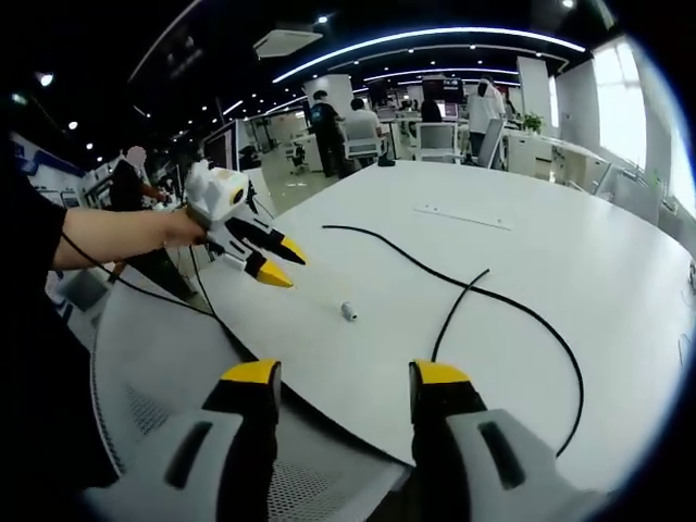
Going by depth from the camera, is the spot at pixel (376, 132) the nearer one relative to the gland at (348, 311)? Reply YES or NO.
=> NO
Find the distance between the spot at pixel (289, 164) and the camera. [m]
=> approximately 4.829 meters
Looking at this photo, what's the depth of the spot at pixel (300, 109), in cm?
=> approximately 480.6 centimeters
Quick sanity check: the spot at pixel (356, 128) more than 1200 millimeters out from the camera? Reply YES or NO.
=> YES
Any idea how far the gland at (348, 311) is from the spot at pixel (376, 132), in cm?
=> approximately 295.6 centimeters
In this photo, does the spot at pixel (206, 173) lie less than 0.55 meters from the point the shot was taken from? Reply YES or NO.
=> YES
